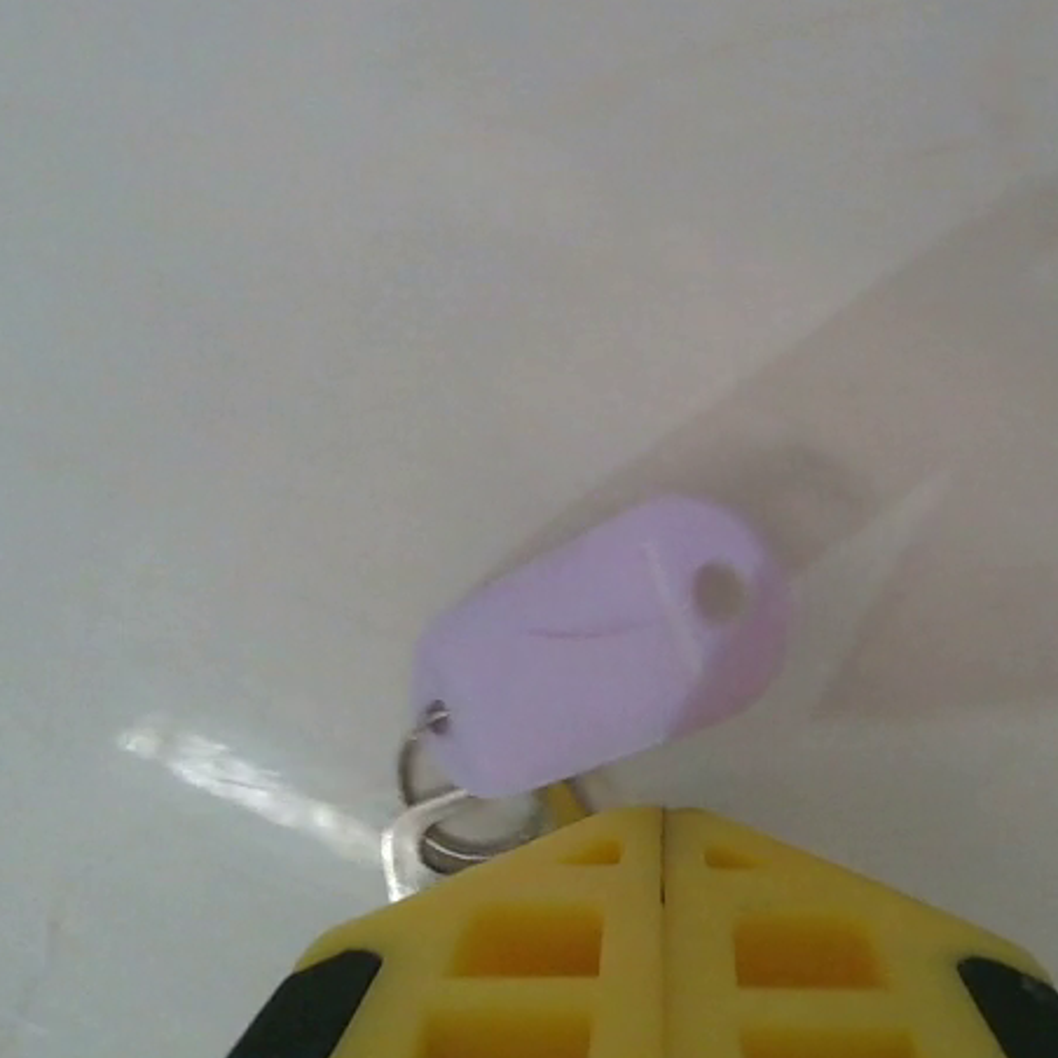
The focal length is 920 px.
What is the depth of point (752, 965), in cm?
7.2
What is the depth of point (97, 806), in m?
0.112
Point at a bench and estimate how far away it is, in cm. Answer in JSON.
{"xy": [265, 246], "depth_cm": 11.2}
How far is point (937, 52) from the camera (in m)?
0.106
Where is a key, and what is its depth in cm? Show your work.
Location: (605, 644)
Edge pixels: (418, 741), (773, 563)
Size in pixels = sqrt((773 - 418)^2 + (741 - 563)^2) = 397 px
Physical size: about 4.7 cm
Distance = focal length * physical size / size in pixels = 920 * 4.7 / 397 = 10.9 cm
